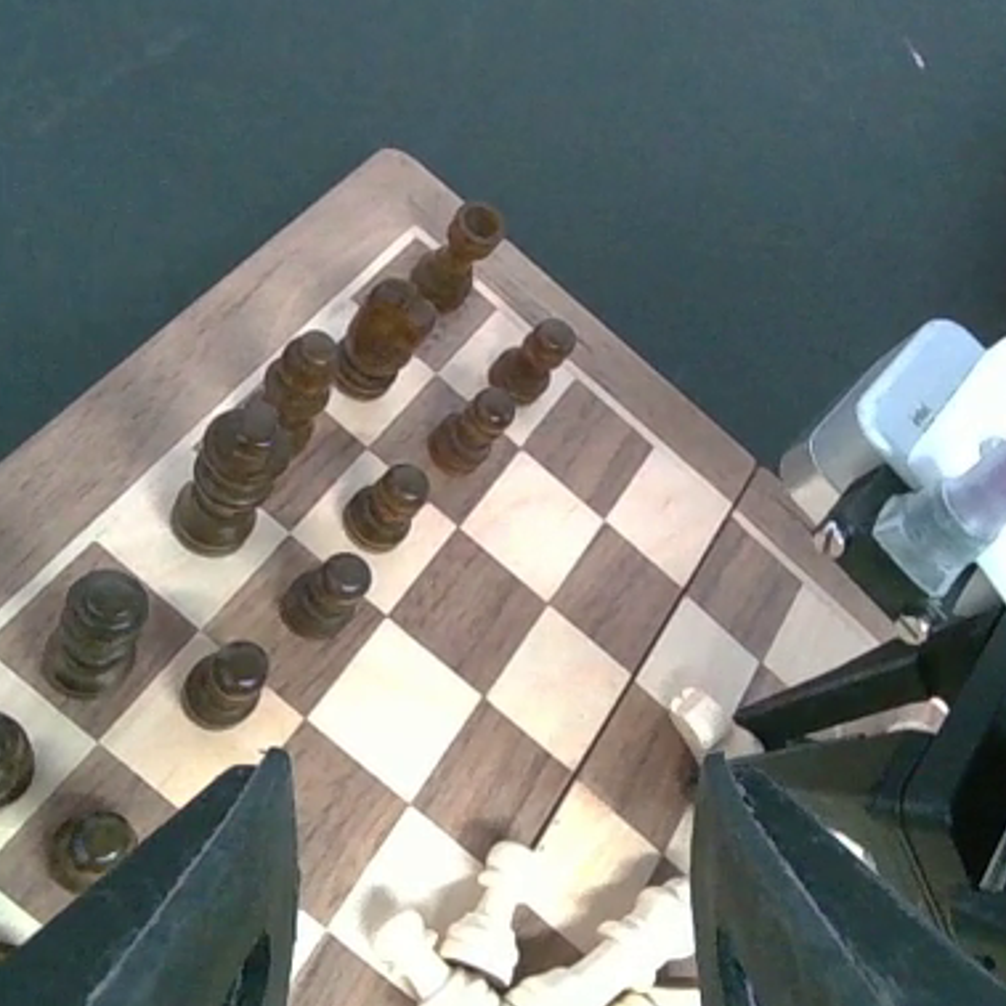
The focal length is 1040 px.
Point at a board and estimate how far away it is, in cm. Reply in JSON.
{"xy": [614, 564], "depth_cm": 27.4}
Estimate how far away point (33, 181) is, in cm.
27.5
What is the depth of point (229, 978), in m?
0.075
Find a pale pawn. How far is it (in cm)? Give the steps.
Position in the image: (479, 940)
Edges: (472, 967), (531, 851)
Apparent size = sqrt((531 - 472)^2 + (967 - 851)^2) = 130 px
Real size: about 2.7 cm
Depth = focal length * real size / apparent size = 1040 * 2.7 / 130 = 21.6 cm
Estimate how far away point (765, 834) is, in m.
0.075
